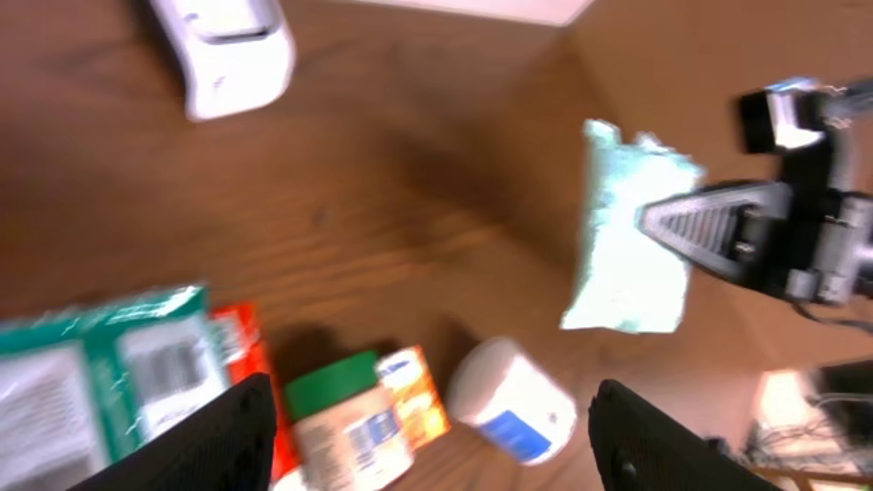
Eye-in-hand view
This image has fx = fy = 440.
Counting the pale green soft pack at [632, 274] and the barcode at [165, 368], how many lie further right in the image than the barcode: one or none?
one
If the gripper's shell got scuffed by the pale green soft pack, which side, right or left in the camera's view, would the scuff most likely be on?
right
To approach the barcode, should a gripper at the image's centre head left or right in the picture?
left
